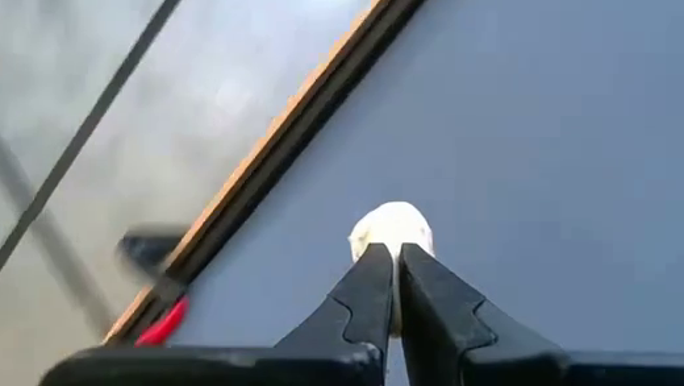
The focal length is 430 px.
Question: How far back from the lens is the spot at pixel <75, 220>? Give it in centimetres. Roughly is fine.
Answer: About 163 centimetres

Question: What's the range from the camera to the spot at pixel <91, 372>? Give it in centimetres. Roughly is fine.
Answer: About 4 centimetres

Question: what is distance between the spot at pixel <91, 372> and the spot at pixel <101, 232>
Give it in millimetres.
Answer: About 1751 millimetres

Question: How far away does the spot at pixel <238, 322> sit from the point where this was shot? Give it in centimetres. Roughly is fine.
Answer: About 34 centimetres

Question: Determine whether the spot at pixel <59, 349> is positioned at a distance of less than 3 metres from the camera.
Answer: Yep

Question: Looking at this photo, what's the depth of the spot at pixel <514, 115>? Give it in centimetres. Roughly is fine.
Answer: About 27 centimetres

